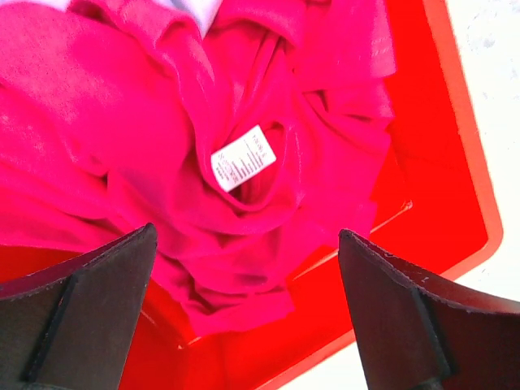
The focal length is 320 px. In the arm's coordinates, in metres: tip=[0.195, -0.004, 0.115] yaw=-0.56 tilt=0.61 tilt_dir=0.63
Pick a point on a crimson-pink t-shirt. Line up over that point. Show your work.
Crimson-pink t-shirt: at (122, 146)
Spot straight below the gripper: (234, 209)
Error right in the picture: about -0.053 m
Error up in the picture: about 0.040 m
Picture right, in the arm's axes = (cos(yaw), sin(yaw)) = (cos(-0.56), sin(-0.56)) = (0.847, -0.531)
Picture up, in the arm's axes = (-sin(yaw), cos(yaw)) = (0.531, 0.847)
Move = error right * picture right + error up * picture up = -0.053 * (0.847, -0.531) + 0.040 * (0.531, 0.847) = (-0.024, 0.062) m
Target = tip + move = (0.195, -0.004) + (-0.024, 0.062) = (0.171, 0.058) m
Distance to move = sqrt((-0.024)^2 + 0.062^2) = 0.066 m
Lined up to begin with (within 0.02 m)? 0.066 >= 0.02, so no
